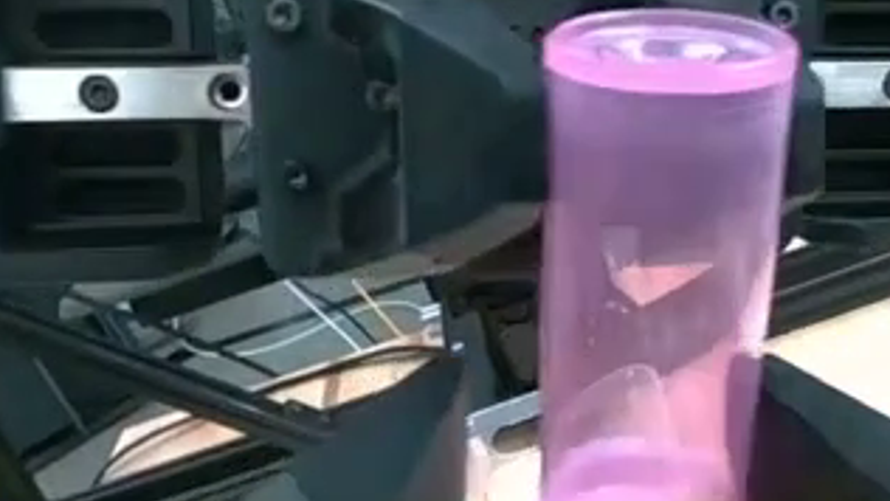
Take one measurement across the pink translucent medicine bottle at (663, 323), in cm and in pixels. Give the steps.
Physical size ≈ 2.2 cm
Edges: (542, 321), (765, 325)
Size in pixels = √((765 − 542)² + (325 − 321)²) = 223 px
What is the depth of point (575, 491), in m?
0.095
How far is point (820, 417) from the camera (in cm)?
8.5
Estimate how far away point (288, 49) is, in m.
0.135
